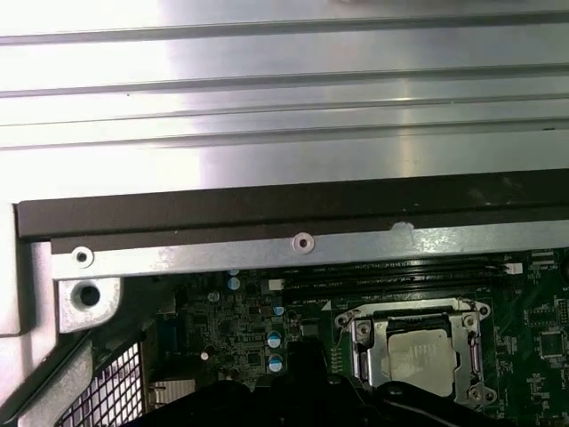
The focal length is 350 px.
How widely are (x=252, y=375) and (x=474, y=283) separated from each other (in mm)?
156

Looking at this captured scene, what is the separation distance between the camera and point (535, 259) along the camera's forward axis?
0.764ft

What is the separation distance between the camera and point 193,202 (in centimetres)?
7.8

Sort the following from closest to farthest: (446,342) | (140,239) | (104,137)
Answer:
(140,239) → (446,342) → (104,137)

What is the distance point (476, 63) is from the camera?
259 mm

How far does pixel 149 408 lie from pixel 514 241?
0.195 m

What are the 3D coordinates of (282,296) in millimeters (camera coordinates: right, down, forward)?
(0, 49, 220)

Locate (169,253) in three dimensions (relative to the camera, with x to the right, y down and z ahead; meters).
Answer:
(-0.025, 0.008, 0.079)

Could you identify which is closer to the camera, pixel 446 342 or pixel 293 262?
pixel 293 262

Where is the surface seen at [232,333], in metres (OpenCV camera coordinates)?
(-0.032, 0.074, 0.226)

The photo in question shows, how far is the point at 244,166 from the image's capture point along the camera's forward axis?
0.256 m

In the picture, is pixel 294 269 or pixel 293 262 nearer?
pixel 293 262

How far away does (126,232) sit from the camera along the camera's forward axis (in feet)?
0.256

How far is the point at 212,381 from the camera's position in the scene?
222mm

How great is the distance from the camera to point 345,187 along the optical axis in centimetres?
7.9

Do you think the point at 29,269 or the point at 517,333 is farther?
the point at 517,333

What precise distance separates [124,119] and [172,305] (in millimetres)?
140

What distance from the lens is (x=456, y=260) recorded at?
229 millimetres

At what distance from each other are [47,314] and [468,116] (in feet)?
0.923

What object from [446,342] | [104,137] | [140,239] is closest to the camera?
[140,239]

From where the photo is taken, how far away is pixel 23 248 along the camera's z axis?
0.256ft

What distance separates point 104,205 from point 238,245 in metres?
0.031

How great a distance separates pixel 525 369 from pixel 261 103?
0.835ft
